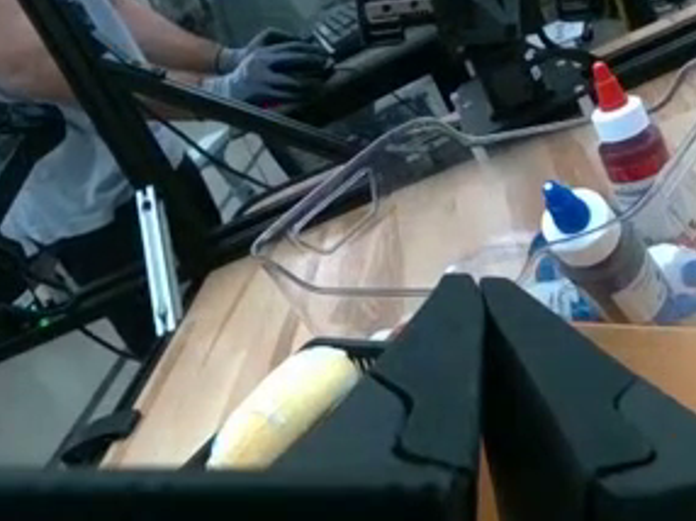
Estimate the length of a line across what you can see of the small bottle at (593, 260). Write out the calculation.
Actual size ≈ 3.4 cm
Edge pixels: (573, 281), (629, 224)
Apparent size = √((629 − 573)² + (281 − 224)²) = 80 px
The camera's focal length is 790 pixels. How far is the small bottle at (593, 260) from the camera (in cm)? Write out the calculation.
Depth = focal length × actual size ÷ apparent size = 790 × 3.4 ÷ 80 = 33.6 cm
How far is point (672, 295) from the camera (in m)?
0.36
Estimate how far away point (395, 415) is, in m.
0.07
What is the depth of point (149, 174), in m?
0.79
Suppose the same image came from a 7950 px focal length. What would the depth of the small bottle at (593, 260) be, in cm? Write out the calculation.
Depth = focal length × actual size ÷ apparent size = 7950 × 3.4 ÷ 80 = 337.9 cm
